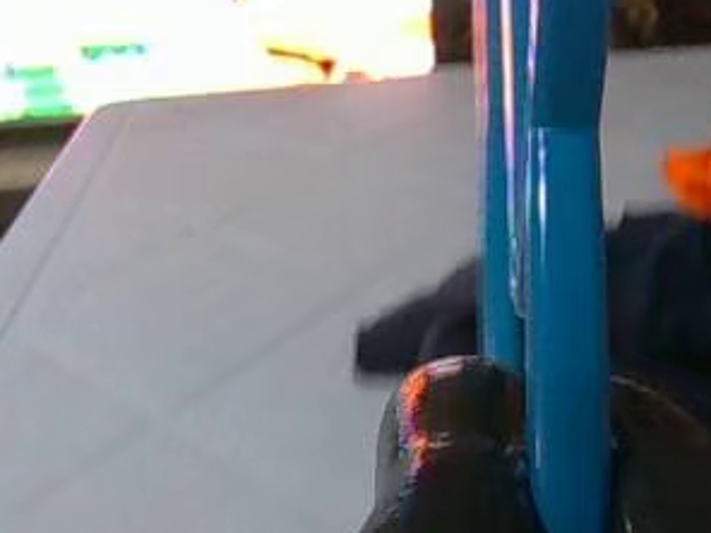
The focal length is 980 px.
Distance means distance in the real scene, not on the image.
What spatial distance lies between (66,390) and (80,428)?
1.18 inches

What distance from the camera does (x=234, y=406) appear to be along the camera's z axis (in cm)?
33.3

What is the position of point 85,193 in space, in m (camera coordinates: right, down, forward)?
(-0.145, -0.039, 0.563)

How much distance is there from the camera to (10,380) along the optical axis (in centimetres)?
36.8

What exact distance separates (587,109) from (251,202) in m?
0.456

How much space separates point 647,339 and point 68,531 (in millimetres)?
169

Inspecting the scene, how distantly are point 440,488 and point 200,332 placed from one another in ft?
1.071

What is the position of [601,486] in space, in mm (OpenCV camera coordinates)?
(18, 16, 69)

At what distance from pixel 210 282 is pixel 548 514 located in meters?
0.372

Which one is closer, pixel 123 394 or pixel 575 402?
pixel 575 402

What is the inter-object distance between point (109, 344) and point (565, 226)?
1.091 feet

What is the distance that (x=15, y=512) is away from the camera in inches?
11.50

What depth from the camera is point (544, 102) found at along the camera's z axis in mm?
77

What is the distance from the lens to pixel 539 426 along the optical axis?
72 mm

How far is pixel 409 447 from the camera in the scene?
0.254 ft

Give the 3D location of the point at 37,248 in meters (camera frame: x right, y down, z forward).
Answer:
(-0.150, -0.008, 0.491)

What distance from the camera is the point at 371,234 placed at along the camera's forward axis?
473 millimetres

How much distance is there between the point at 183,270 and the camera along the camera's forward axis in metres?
0.451

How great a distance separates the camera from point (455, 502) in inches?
2.67
